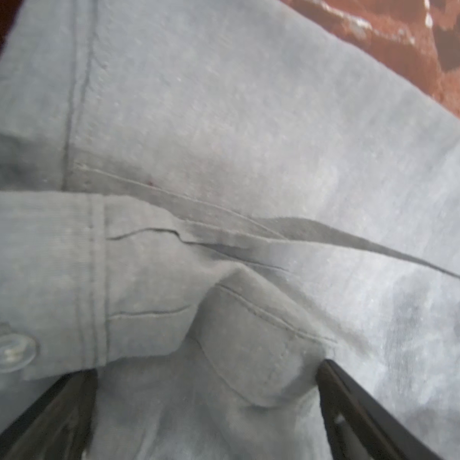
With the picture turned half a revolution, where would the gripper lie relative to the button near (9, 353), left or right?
left
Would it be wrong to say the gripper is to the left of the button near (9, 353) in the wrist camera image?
yes
